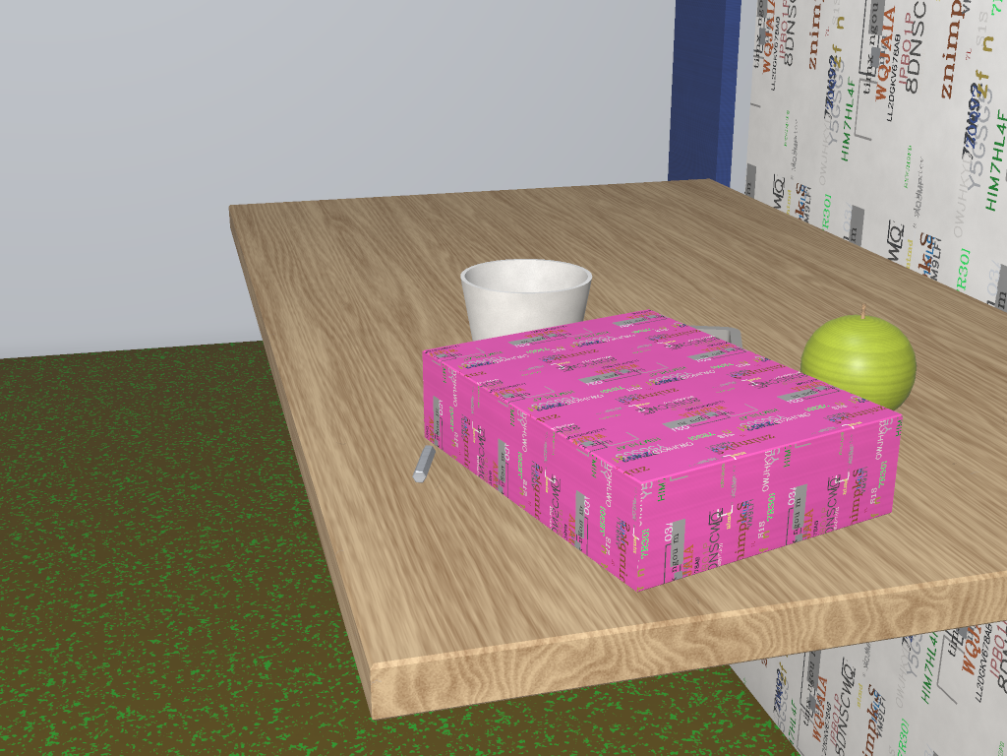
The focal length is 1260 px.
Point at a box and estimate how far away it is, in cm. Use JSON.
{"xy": [659, 442], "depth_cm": 64.5}
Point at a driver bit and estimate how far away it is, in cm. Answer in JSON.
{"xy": [424, 464], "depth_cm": 74.8}
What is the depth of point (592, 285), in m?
1.142
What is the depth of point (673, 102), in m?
2.771
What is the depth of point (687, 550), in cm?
62.8
